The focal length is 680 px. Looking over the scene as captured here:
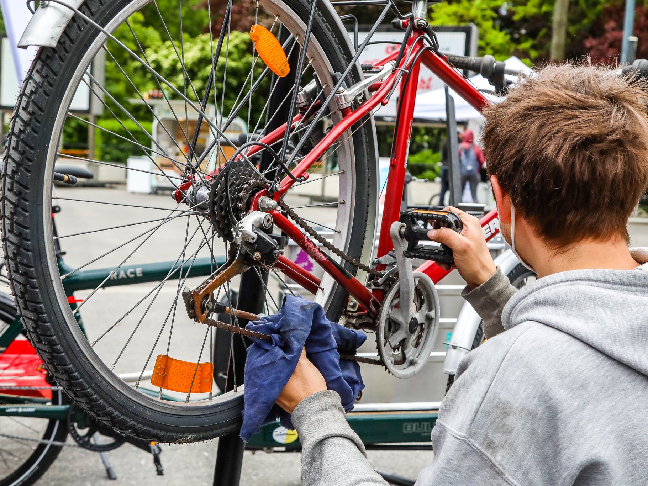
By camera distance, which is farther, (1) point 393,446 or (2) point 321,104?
(1) point 393,446

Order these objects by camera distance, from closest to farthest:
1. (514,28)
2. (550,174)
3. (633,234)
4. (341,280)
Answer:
1. (550,174)
2. (341,280)
3. (633,234)
4. (514,28)

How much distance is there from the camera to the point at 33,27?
1.20 metres

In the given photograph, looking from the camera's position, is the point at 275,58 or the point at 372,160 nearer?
the point at 275,58

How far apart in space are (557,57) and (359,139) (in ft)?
48.8

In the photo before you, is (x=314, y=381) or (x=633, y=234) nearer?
(x=314, y=381)

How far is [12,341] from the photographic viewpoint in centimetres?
264

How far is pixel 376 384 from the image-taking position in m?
2.54

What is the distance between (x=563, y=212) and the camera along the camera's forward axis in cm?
105

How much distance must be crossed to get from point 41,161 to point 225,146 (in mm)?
666

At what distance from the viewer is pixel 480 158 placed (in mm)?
12069

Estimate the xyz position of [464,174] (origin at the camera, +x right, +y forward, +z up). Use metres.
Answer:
(2.34, 11.25, 1.14)

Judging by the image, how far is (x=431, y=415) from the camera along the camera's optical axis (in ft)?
8.07

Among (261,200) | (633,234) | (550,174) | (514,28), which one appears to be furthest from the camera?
(514,28)

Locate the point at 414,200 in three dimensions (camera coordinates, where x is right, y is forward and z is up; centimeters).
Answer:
(191, 1429, 89)

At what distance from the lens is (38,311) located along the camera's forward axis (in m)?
1.27

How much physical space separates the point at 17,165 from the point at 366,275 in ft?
3.11

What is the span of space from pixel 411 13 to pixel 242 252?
85cm

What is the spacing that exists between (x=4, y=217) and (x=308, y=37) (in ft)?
2.58

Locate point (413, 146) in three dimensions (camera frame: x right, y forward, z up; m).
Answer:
(2.44, 18.38, 2.64)

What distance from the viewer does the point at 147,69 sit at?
1558 mm

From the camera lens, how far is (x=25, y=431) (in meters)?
3.33

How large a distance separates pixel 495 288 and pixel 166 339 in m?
3.53
